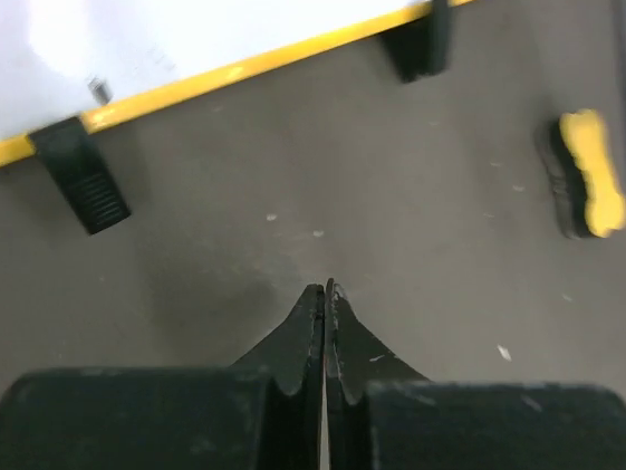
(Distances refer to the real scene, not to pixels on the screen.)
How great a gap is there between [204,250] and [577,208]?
0.21 meters

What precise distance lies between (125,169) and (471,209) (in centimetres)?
16.1

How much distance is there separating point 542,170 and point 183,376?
263 millimetres

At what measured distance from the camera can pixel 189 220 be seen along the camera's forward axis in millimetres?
156

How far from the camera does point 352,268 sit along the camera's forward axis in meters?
0.18

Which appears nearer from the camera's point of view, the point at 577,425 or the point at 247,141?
the point at 577,425

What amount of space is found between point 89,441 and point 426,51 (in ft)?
0.65

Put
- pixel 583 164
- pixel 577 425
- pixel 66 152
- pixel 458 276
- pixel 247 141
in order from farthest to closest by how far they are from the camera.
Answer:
pixel 583 164, pixel 458 276, pixel 247 141, pixel 66 152, pixel 577 425

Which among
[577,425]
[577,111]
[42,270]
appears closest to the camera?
[577,425]

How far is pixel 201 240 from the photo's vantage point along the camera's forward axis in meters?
0.16

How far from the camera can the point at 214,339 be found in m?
0.16

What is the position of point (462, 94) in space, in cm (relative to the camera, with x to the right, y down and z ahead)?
(7.8, -7.3, 22.6)

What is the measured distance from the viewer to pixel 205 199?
6.28 inches

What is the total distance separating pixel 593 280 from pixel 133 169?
0.862 ft

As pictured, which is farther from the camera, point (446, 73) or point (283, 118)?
point (446, 73)

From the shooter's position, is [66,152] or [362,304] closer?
[66,152]

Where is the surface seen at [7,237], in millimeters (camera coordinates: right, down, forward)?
(-92, 1, 131)

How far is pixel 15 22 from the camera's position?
108 mm

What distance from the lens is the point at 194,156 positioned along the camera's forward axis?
159 mm

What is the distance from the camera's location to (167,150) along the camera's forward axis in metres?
0.15

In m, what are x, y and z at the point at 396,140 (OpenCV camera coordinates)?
(0.039, -0.044, 0.203)

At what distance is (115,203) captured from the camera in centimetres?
12.4

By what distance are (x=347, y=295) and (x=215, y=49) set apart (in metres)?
0.10
